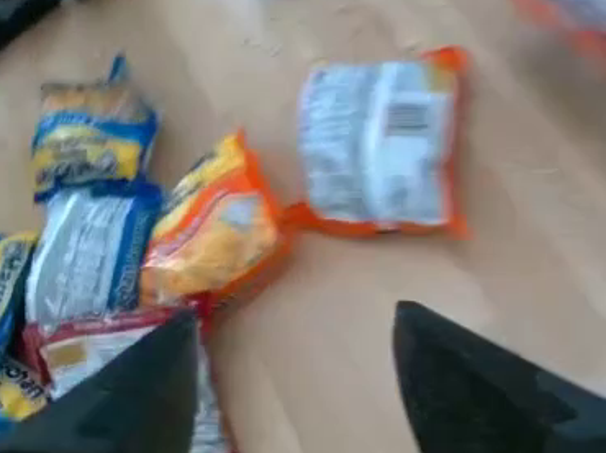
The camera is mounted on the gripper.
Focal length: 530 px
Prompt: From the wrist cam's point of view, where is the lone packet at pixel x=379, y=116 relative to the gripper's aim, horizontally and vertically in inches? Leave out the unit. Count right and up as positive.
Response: (2.8, 0.7)

